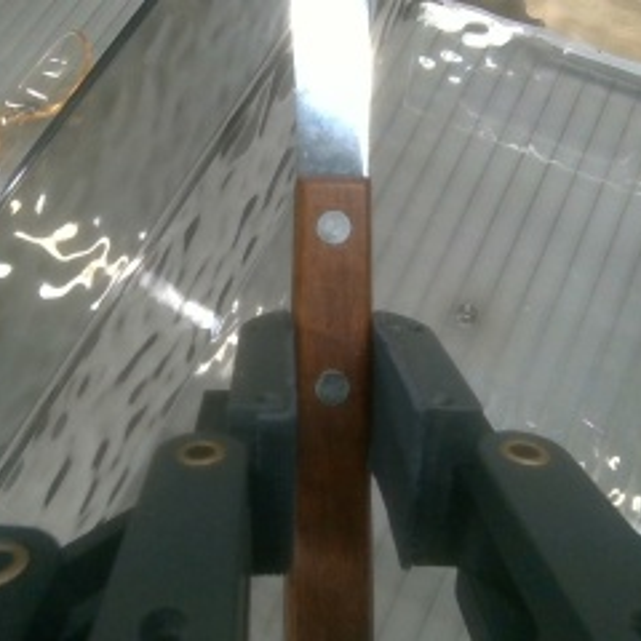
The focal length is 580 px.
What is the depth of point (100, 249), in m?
0.186
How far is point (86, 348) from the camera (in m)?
0.125
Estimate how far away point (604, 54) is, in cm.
22.9
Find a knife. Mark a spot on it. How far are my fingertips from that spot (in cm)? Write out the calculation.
Where the fingertips would meet: at (325, 365), depth ~ 11.2 cm
Knife: at (329, 572), depth ~ 8.6 cm
Forward = object depth - fingertip depth = 8.6 - 11.2 = -2.6 cm
Right of the fingertips ~ -0.1 cm
Down from the fingertips ~ 2.9 cm
Distance = sqrt(forward**2 + right**2 + down**2) = sqrt((-2.6)**2 + (-0.1)**2 + 2.9**2) = 3.9 cm
